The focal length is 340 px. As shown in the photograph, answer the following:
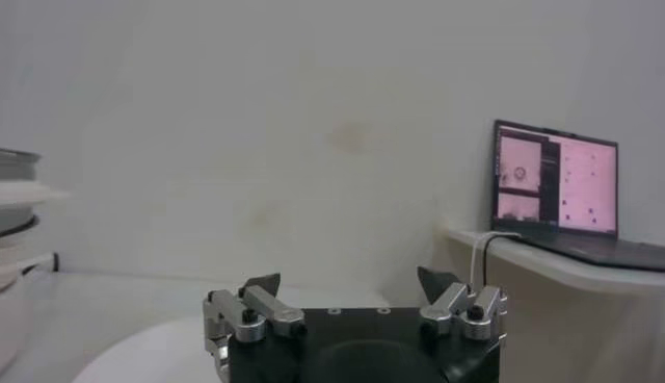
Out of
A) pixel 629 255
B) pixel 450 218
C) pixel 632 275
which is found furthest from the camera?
pixel 450 218

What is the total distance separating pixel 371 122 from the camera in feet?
2.35

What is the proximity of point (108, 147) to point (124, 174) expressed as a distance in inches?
2.25

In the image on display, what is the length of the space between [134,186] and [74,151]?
0.410ft

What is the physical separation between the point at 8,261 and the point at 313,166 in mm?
482

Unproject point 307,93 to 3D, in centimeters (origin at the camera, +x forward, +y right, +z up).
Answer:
(68.4, -5.6, 20.9)

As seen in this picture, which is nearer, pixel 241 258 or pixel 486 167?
pixel 241 258

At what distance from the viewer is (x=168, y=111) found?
638 millimetres

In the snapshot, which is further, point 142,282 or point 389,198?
point 389,198

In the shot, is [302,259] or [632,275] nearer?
[632,275]

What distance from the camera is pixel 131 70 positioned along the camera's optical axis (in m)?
0.63

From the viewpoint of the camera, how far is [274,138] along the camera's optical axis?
2.227 feet

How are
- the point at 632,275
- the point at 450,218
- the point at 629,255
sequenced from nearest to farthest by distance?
the point at 632,275
the point at 629,255
the point at 450,218

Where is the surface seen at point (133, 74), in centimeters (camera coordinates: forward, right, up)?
(62.6, -37.2, 22.7)

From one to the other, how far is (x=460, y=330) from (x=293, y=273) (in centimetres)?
58.1

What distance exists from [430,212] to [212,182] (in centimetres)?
46.4

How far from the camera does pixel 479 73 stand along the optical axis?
2.491ft

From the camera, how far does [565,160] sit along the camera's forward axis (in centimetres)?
80.4

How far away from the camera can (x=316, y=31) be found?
679 millimetres

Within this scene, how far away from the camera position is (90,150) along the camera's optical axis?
62.8 cm

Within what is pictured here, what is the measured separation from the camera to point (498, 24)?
76.0cm

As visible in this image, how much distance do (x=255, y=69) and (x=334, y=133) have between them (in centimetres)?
19.7

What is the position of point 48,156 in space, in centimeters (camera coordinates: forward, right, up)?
(61.5, -52.1, 7.5)
